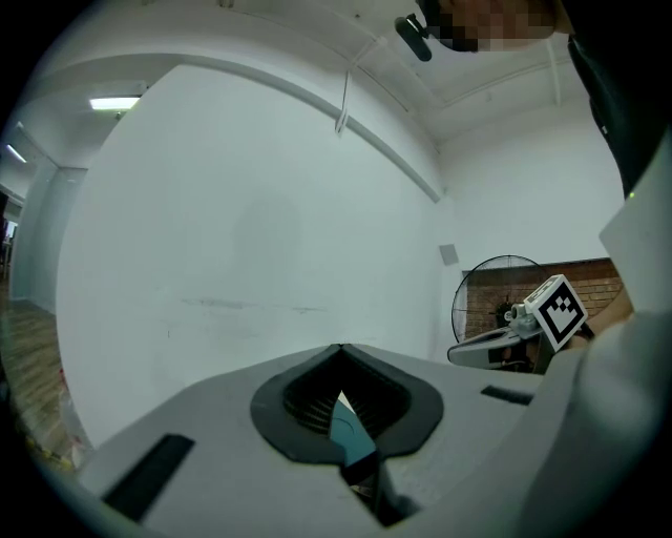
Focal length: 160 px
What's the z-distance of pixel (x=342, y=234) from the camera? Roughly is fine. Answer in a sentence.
The image puts pixel (x=342, y=234) at a depth of 73 cm.
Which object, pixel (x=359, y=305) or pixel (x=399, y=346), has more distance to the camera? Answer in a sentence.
In terms of distance to the camera, between pixel (x=359, y=305) and pixel (x=399, y=346) the larger belongs to pixel (x=399, y=346).
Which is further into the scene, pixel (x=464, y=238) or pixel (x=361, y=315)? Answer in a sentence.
Given pixel (x=464, y=238) and pixel (x=361, y=315), the farther one from the lens is pixel (x=464, y=238).
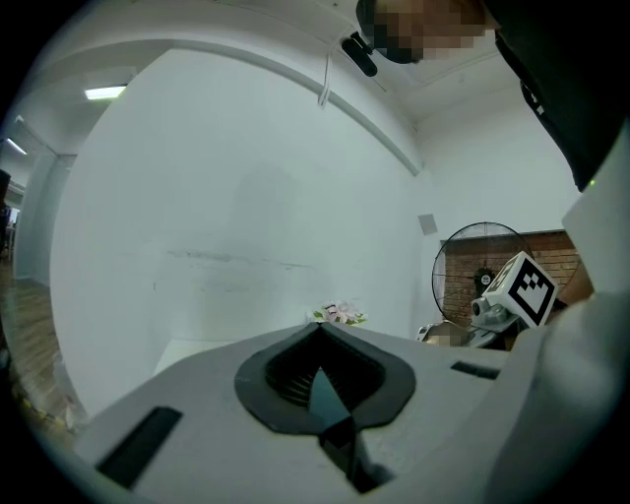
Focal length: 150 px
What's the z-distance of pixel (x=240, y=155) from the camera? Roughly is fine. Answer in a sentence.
The image puts pixel (x=240, y=155) at a depth of 48 cm.
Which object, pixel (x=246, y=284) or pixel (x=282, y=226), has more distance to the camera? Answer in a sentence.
In terms of distance to the camera, between pixel (x=246, y=284) and pixel (x=282, y=226) the larger belongs to pixel (x=282, y=226).
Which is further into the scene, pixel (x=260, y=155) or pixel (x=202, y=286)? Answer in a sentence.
Given pixel (x=260, y=155) and pixel (x=202, y=286), the farther one from the lens is pixel (x=260, y=155).
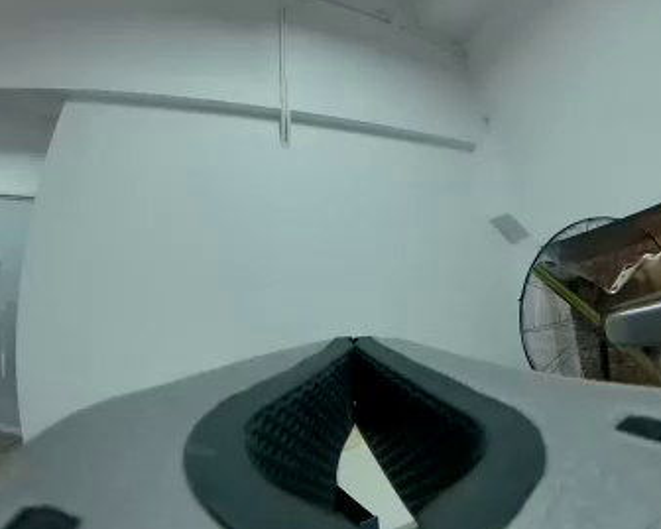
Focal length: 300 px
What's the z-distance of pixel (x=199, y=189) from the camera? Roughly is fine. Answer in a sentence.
The image puts pixel (x=199, y=189) at a depth of 115 cm.
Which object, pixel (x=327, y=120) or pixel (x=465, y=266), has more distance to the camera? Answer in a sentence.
In terms of distance to the camera, between pixel (x=327, y=120) and pixel (x=465, y=266) the larger belongs to pixel (x=465, y=266).
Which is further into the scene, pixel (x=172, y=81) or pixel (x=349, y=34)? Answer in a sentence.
Given pixel (x=172, y=81) and pixel (x=349, y=34), the farther one from the lens is pixel (x=349, y=34).
